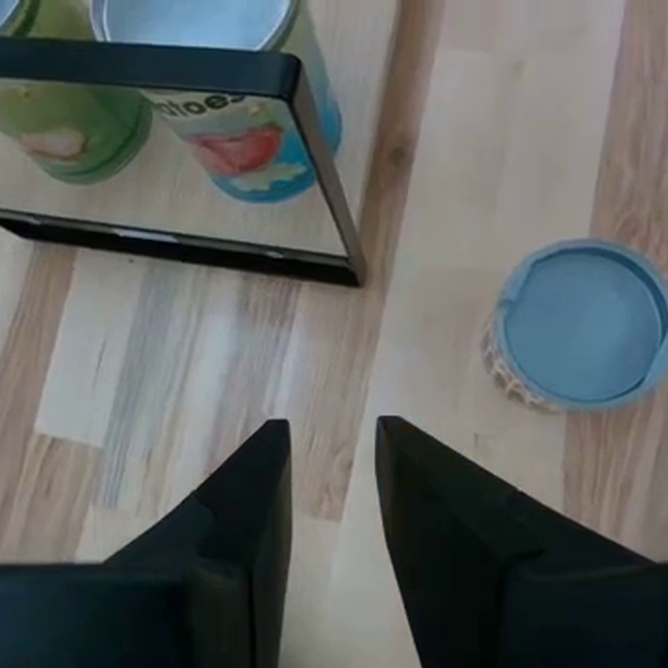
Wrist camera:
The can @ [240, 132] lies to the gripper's left.
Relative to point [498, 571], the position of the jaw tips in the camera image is higher.
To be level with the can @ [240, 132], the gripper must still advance 13 centimetres.
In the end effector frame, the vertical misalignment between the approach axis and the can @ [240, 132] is 5 centimetres up.
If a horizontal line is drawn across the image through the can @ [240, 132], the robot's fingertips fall below it.
